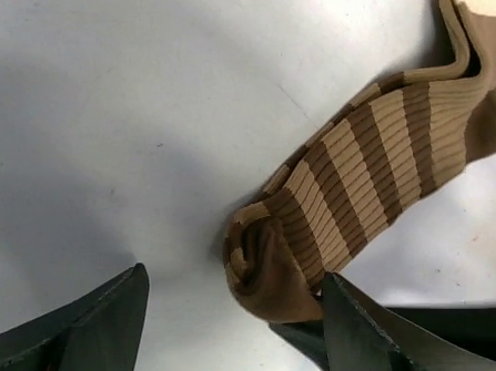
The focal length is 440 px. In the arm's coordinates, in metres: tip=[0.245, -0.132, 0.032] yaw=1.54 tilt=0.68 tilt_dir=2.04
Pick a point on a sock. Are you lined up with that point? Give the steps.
Sock: at (404, 136)
Going straight down, the gripper lands at: (196, 242)
Gap right in the picture: about 0.099 m
Gap up in the picture: about 0.026 m
Picture right, in the arm's axes = (cos(yaw), sin(yaw)) = (cos(1.54), sin(1.54)) = (0.031, 1.000)
Picture up, in the arm's axes = (-sin(yaw), cos(yaw)) = (-1.000, 0.031)
Move = gap right * picture right + gap up * picture up = 0.099 * (0.031, 1.000) + 0.026 * (-1.000, 0.031) = (-0.023, 0.100) m
New position = tip + move = (0.245, -0.132) + (-0.023, 0.100) = (0.222, -0.032) m
Distance to move = sqrt((-0.023)^2 + 0.100^2) = 0.103 m
Lined up (within 0.02 m)? 0.103 >= 0.02, so no
